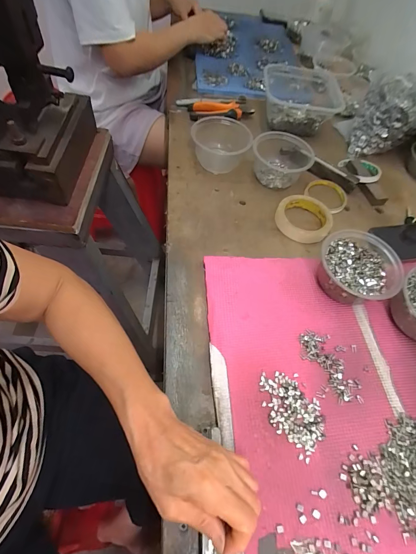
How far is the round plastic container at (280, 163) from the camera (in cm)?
57.9
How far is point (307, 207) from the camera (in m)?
0.520
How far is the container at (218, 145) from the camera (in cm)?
58.2
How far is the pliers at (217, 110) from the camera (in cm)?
67.4
